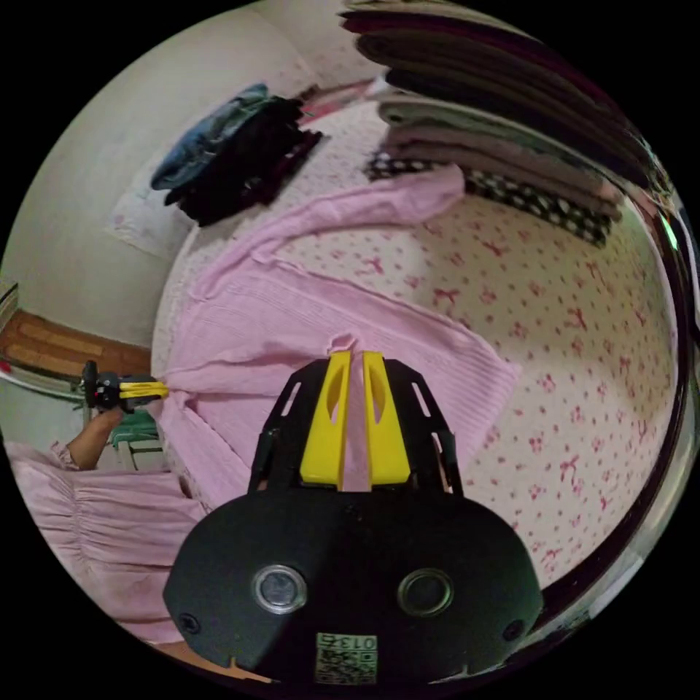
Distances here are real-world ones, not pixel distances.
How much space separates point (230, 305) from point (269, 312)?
9.7cm

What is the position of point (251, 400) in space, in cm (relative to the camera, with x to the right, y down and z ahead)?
(-11.9, 5.5, 22.5)

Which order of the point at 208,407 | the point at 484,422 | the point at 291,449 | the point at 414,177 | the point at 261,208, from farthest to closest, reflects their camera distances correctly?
1. the point at 261,208
2. the point at 208,407
3. the point at 414,177
4. the point at 484,422
5. the point at 291,449

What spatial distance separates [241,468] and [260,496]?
0.225 m

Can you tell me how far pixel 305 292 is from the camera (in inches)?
8.93

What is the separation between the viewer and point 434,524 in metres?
0.040

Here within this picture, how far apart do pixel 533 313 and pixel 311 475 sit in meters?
0.210

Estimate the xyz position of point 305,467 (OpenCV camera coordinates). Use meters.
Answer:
(-0.015, 0.037, 0.061)

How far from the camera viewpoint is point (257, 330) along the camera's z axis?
0.242 metres

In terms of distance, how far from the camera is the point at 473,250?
171 mm

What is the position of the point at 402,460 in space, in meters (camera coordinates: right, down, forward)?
(0.017, 0.036, 0.063)

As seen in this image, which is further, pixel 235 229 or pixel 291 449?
pixel 235 229

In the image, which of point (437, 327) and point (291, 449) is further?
point (437, 327)

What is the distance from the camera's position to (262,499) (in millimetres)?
46

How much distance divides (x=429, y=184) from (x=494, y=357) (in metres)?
0.201

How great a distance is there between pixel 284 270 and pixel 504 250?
26.0 cm

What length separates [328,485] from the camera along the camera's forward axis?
0.188 feet

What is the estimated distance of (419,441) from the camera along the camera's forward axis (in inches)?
2.69

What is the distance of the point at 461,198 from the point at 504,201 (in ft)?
0.176

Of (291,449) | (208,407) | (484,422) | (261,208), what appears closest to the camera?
(291,449)

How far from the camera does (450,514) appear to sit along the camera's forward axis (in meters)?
0.042

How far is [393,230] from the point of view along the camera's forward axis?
20.5 centimetres
